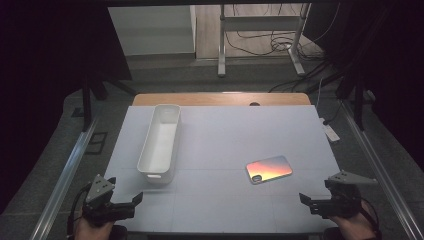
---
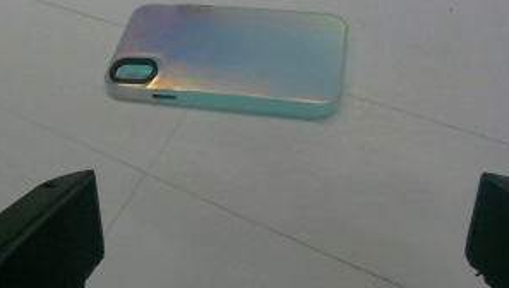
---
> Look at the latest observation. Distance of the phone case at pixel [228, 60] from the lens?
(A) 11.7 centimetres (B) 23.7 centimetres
(B) 23.7 centimetres
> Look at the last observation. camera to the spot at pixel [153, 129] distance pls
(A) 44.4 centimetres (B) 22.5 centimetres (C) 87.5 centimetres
(B) 22.5 centimetres
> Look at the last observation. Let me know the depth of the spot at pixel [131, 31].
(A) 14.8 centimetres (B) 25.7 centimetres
(B) 25.7 centimetres
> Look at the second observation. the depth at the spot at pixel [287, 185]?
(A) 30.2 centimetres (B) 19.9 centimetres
(B) 19.9 centimetres
